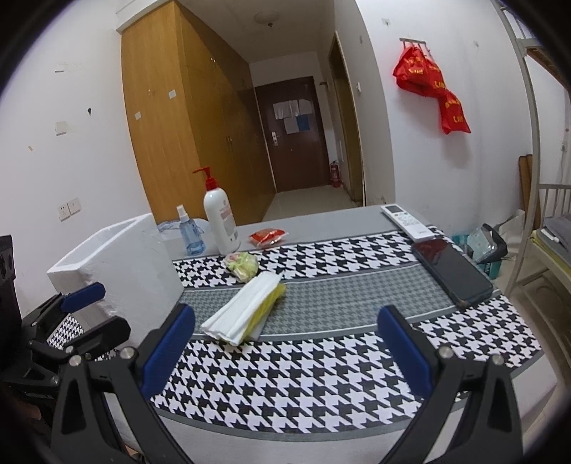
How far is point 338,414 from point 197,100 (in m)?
1.901

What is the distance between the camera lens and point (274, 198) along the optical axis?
12.388 ft

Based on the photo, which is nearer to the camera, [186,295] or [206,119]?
[186,295]

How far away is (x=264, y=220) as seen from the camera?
2920 mm

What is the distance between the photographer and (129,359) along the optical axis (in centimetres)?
5.7

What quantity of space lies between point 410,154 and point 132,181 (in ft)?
6.610

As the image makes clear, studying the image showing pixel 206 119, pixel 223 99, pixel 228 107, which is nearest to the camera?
pixel 206 119

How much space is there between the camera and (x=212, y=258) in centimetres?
48.4

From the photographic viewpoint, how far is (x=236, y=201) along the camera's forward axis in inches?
80.39

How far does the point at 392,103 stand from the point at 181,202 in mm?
1638

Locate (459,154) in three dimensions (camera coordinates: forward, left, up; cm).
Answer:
(105.1, -118.6, 60.5)

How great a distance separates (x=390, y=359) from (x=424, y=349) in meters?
0.159

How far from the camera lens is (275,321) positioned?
0.923 ft

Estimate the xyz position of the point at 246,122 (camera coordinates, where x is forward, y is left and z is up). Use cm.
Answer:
(261.6, 54.3, 163.6)

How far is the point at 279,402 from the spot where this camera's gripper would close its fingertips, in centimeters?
13.0

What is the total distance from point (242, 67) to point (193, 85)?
1952mm

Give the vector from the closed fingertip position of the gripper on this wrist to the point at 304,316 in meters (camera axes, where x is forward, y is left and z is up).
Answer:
(0.150, -0.024, -0.062)

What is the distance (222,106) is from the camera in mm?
1827

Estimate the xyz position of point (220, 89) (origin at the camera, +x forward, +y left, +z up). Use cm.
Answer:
(177.8, 67.5, 158.4)

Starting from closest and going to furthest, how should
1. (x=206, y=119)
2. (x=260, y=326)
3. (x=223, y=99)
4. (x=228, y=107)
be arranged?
(x=260, y=326) < (x=206, y=119) < (x=223, y=99) < (x=228, y=107)

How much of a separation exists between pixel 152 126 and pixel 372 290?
70.20 inches

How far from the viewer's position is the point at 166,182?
1480 mm

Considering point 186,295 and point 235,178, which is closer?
point 186,295

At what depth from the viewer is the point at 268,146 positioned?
3.671 metres

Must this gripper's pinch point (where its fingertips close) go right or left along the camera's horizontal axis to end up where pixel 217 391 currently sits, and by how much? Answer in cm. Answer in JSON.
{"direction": "left", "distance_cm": 7.7}

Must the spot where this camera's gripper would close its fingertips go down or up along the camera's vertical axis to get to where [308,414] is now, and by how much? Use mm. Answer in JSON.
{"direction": "down", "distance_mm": 124}
